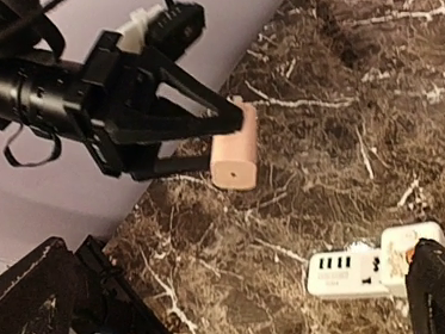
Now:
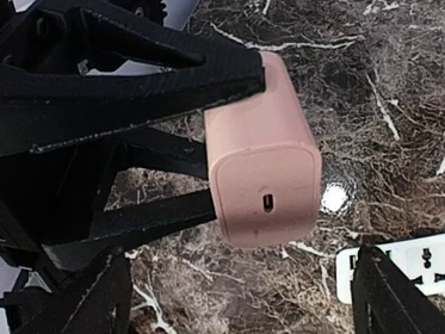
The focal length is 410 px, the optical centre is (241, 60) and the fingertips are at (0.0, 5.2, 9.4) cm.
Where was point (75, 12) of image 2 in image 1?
[157, 70]
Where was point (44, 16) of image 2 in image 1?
[142, 73]
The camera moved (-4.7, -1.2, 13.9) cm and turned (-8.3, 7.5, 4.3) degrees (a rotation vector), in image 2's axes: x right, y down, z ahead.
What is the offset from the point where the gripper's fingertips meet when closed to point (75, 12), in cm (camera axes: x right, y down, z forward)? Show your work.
Match in image 1: (157, 70)
Lens distortion: too large to triangulate
Estimated depth: about 12.5 cm
Right of the camera: about -5.4 cm
Down from the camera: about -1.6 cm
Offset = (right, down, depth) - fingertips = (-5.4, -1.6, 12.5) - (0.0, 5.2, 9.4) = (-5.4, -6.8, 3.1) cm
Between the fingers? no
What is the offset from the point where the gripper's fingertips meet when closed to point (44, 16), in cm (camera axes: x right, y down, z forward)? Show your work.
Match in image 1: (142, 73)
Lens distortion: too large to triangulate
Estimated depth: about 11.9 cm
Right of the camera: about -6.2 cm
Down from the camera: about -1.4 cm
Offset = (right, down, depth) - fingertips = (-6.2, -1.4, 11.9) - (0.0, 5.2, 9.4) = (-6.2, -6.6, 2.5) cm
Between the fingers? no
